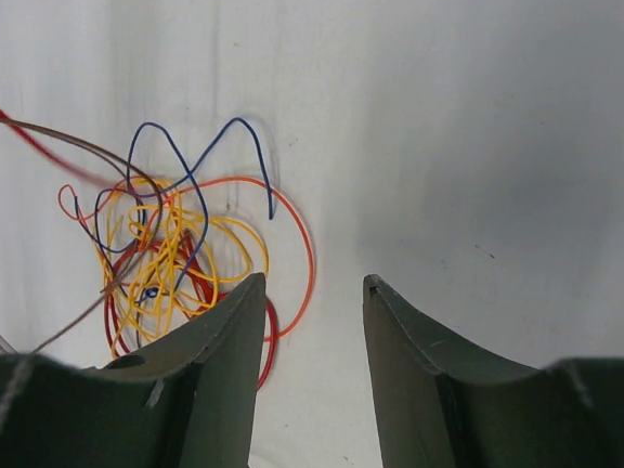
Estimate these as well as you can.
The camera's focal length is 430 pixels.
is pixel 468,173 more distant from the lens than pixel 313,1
no

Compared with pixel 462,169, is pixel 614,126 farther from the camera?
no

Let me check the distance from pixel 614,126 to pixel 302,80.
roughly 12.6 cm

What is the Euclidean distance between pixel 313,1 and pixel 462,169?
roughly 10.2 cm

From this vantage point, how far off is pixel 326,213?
roughly 19.7 cm

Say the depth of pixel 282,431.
roughly 23.5 cm

